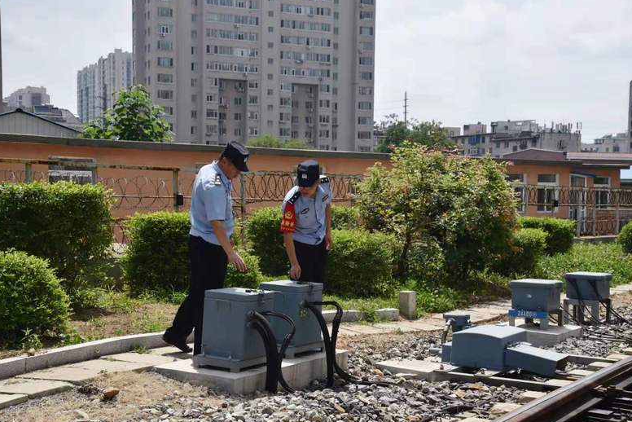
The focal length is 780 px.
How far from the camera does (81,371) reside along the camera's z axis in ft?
22.2

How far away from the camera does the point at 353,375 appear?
25.0 feet

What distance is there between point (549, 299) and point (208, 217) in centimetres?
505

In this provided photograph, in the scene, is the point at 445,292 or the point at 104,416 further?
the point at 445,292

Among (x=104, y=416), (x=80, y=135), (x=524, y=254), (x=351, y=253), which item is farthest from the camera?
(x=80, y=135)

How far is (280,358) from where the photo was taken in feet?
21.3

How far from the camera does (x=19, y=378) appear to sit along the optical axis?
6.51 metres

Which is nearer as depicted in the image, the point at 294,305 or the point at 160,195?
the point at 294,305

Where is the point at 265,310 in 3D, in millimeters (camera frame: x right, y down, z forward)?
(-433, 862, 6756)

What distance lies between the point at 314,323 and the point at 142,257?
3.95m

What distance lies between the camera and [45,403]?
19.2 feet

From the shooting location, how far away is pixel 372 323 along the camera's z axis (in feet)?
34.6

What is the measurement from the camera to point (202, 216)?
717 cm

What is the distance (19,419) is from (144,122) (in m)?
24.9

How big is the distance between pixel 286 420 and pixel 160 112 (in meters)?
26.5

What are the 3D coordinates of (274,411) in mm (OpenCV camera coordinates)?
(-314, 1502, 5854)

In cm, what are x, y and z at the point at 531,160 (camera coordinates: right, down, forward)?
(853, -198, 3094)

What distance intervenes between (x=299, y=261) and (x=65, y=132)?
87.3 ft

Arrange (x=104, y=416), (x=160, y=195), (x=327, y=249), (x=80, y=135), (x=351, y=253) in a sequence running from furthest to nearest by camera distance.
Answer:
(x=80, y=135)
(x=160, y=195)
(x=351, y=253)
(x=327, y=249)
(x=104, y=416)

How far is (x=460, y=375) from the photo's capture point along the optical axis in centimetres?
753

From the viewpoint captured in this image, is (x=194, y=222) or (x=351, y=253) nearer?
(x=194, y=222)

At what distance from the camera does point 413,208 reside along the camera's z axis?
14081 mm

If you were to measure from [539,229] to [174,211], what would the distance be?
32.4ft
